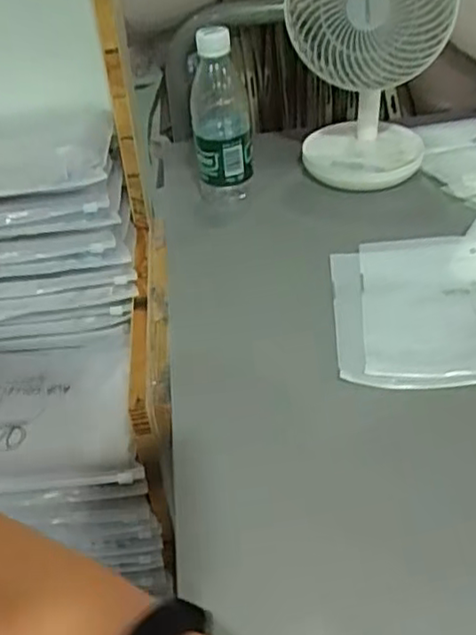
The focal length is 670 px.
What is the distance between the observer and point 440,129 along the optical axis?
32.12 inches

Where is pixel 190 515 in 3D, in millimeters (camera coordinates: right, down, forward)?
(-39, 164, 544)

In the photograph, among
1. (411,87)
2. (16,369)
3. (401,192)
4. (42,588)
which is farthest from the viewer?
(411,87)

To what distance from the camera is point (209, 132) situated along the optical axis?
73.1 centimetres

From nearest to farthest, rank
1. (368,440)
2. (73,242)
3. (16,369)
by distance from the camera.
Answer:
(368,440), (73,242), (16,369)

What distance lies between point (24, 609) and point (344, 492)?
326mm

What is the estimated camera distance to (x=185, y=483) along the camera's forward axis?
537mm

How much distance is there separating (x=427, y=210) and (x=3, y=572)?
1.861ft

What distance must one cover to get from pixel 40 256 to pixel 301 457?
29.3 centimetres

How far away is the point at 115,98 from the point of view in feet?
2.131

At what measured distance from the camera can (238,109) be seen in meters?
0.692

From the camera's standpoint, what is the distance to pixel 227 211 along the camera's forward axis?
75.2 cm

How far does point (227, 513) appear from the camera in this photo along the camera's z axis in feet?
1.802

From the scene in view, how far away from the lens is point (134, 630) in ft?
0.913

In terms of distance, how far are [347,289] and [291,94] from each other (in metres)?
0.449

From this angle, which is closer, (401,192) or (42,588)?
(42,588)

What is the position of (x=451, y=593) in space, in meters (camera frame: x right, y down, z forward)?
(0.178, 0.230, 0.548)

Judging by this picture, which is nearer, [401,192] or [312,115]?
[401,192]

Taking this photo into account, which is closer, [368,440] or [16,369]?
[368,440]

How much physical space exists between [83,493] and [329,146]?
1.596 ft

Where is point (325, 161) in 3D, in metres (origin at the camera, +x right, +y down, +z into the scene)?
(0.099, -0.177, 0.771)

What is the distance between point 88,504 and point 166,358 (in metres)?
0.142

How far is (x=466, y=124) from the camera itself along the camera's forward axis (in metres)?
0.815
